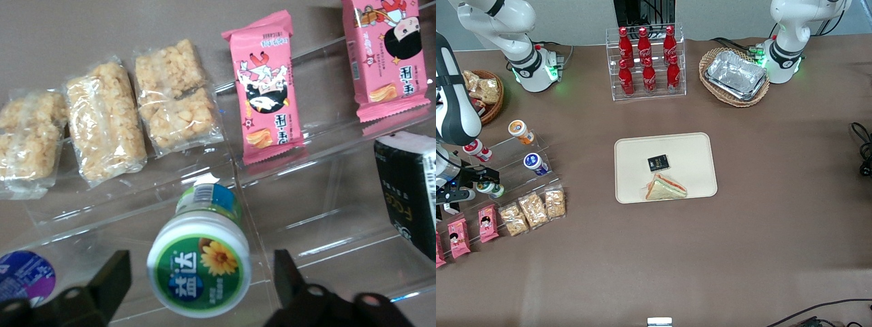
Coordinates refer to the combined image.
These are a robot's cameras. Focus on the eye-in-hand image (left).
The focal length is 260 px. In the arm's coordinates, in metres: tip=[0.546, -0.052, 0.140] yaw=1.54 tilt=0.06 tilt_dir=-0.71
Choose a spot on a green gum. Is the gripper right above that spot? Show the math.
Green gum: pixel (199, 262)
Spot straight below the gripper: (204, 254)
Offset right in the image ≈ 0.001 m
Offset up in the image ≈ 0.008 m (measured in the arm's xy plane; from this camera angle, the point appears below the landing spot)
Image right, in the arm's axes = (cos(yaw), sin(yaw)) = (cos(1.54), sin(1.54)) = (0.031, 1.000)
Image up, in the arm's axes = (-sin(yaw), cos(yaw)) = (-1.000, 0.031)
Move = offset right × image right + offset up × image up = 0.001 × (0.031, 1.000) + 0.008 × (-1.000, 0.031) = (-0.008, 0.001) m
Goal = tip + move = (0.546, -0.052) + (-0.008, 0.001) = (0.538, -0.051) m
Distance to move = √((-0.008)² + 0.001²) = 0.008 m
Lined up (within 0.02 m)? 0.008 < 0.02, so yes
